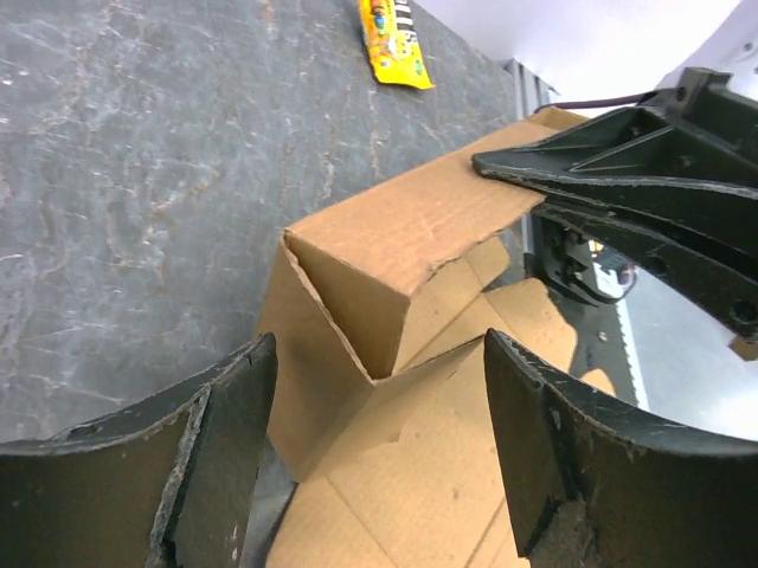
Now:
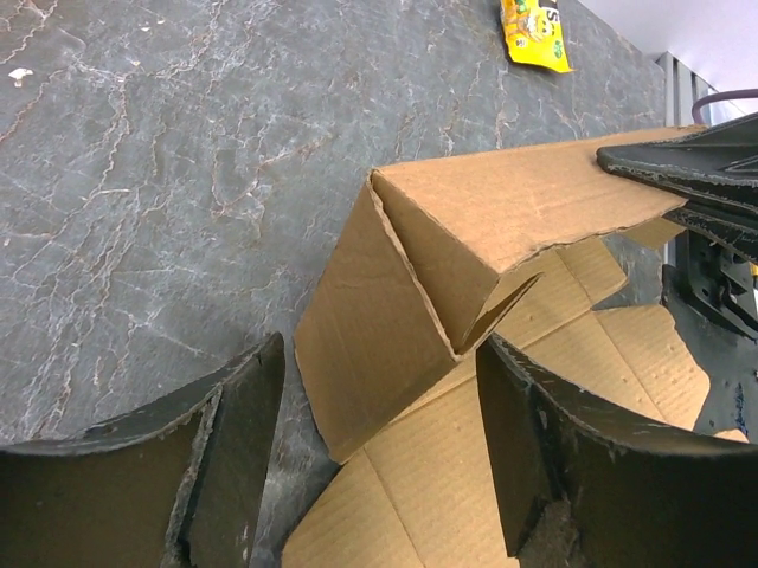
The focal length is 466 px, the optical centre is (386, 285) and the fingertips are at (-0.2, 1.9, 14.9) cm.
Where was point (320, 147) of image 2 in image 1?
[209, 186]
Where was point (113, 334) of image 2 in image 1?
[30, 399]
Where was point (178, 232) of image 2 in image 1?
[80, 290]
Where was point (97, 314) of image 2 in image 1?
[11, 383]
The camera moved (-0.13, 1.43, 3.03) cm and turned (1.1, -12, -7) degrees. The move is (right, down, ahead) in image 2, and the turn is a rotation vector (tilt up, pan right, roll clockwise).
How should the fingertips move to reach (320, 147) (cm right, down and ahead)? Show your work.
In image 1: (209, 186)
Lens distortion: small
With the camera's turn undone = (209, 186) rotated by (-1.1, 12, 7) degrees = (326, 186)
Parallax in y = 186 − 147 = 39 px
Pixels from centre = 186 − 285 = -99 px
Depth = (focal length × move down − pixels from centre × move ahead) ÷ parallax = (466 × 1.43 − (-99) × 3.03) ÷ 39 = (666.38 − (-299.97)) ÷ 39 = 966.35 ÷ 39 = 24.8 cm
Right of the camera = (x − centre x) × depth ÷ focal length = (320 − 386) × 24.8 ÷ 466 = -3.5 cm
Down from the camera = (y − centre y) × depth ÷ focal length = (147 − 285) × 24.8 ÷ 466 = -7.3 cm
Offset = (right, down, depth) − fingertips = (-3.5, -7.3, 24.8) − (-0.2, 1.9, 14.9) = (-3.3, -9.2, 9.9) cm
If I closed now, would that point be between the fingertips? no
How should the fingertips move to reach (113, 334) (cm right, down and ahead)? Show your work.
In image 1: (30, 399)
Lens distortion: small
With the camera's turn undone = (30, 399) rotated by (-1.1, 12, 7) degrees = (154, 360)
Parallax in x = 154 − 113 = 41 px
Pixels from centre = 154 − 386 = -232 px
Depth = (focal length × move right − pixels from centre × move ahead) ÷ parallax = (466 × (-0.13) − (-232) × 3.03) ÷ 41 = (-60.58 − (-702.96)) ÷ 41 = 642.38 ÷ 41 = 15.7 cm
Right of the camera = (x − centre x) × depth ÷ focal length = (113 − 386) × 15.7 ÷ 466 = -9.2 cm
Down from the camera = (y − centre y) × depth ÷ focal length = (334 − 285) × 15.7 ÷ 466 = 1.7 cm
Offset = (right, down, depth) − fingertips = (-9.2, 1.7, 15.7) − (-0.2, 1.9, 14.9) = (-9.0, -0.2, 0.8) cm
If I closed now, would that point be between the fingertips? no
